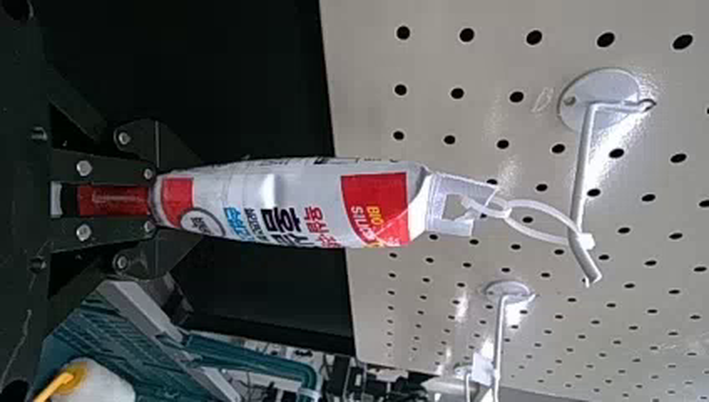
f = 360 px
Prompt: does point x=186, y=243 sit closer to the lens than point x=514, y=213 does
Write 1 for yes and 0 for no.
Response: 1

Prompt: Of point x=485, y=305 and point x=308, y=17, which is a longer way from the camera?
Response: Farther: point x=485, y=305

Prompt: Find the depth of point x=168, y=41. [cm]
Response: It's 21.0 cm away.

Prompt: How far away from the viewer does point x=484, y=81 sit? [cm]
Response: About 17.7 cm.

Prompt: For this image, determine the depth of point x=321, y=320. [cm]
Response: I'd say 46.0 cm.

